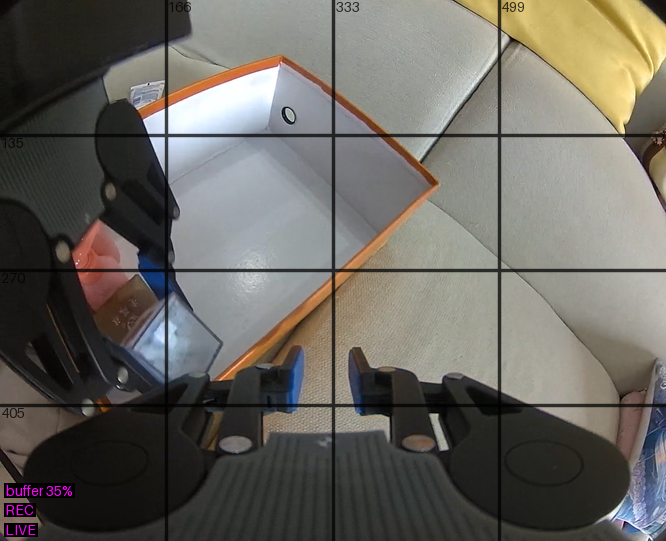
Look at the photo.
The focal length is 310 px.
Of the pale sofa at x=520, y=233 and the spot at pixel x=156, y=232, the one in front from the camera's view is the spot at pixel x=156, y=232.
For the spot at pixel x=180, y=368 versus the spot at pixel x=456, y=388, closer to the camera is the spot at pixel x=456, y=388.
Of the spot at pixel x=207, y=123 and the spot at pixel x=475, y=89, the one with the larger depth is the spot at pixel x=475, y=89.
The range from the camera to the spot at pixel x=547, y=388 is 35.1cm.
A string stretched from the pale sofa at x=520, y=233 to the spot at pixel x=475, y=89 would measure 23.0cm.
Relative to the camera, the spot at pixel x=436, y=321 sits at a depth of 33.6cm.
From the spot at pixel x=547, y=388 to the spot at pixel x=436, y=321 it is 22.4cm.
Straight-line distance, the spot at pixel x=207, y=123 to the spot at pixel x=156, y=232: 19.2cm.
